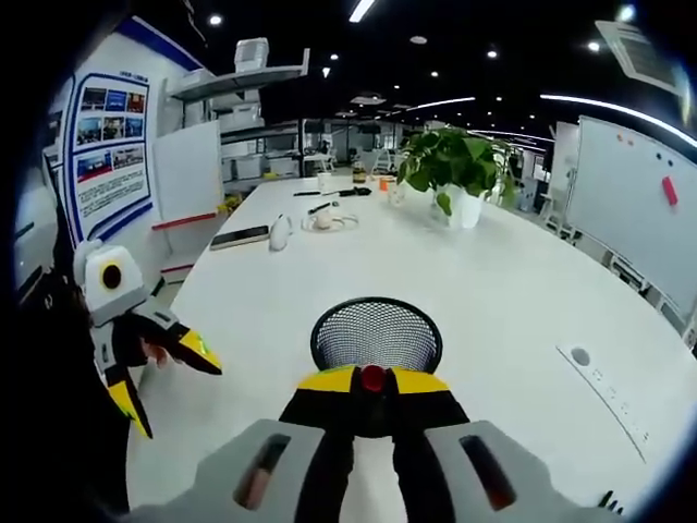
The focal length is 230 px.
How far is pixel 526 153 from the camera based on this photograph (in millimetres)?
4092

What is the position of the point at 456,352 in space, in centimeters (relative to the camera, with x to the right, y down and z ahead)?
(11.3, 10.5, 25.5)

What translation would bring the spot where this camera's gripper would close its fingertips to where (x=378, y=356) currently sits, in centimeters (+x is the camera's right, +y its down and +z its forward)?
(0.0, 2.2, 6.0)

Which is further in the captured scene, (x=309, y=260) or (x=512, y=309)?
(x=309, y=260)

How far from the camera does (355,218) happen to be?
26.93 inches

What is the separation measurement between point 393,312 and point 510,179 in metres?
0.611

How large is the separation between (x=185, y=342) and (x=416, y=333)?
191 mm

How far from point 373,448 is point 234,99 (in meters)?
4.273

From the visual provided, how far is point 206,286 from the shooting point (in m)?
0.349

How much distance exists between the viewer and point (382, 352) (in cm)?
18.6

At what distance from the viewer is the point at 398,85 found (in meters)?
3.756

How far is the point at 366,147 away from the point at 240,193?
3.878 m

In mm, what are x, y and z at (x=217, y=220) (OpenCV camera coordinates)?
(-1302, -411, 1692)

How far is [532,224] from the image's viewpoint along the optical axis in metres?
0.821

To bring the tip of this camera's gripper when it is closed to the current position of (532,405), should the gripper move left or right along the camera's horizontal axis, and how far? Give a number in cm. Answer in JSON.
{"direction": "right", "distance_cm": 17.5}

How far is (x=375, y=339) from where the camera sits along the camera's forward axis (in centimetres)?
18.8

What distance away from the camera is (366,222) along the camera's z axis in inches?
25.75

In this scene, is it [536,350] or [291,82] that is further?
[291,82]

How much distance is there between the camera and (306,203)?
85.3 cm

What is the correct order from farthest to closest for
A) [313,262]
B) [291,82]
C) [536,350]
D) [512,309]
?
[291,82] → [313,262] → [512,309] → [536,350]

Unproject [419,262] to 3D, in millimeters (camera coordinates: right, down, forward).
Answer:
(110, -11, 458)

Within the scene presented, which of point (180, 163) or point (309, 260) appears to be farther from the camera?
point (180, 163)

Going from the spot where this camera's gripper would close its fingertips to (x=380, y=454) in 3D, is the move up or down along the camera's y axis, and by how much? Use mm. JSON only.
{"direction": "down", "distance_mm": 106}

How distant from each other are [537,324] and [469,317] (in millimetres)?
127

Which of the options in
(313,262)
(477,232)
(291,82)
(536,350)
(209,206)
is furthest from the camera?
(209,206)

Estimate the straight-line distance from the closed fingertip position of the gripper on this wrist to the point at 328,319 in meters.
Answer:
0.058

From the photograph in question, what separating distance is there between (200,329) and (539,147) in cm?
647.4
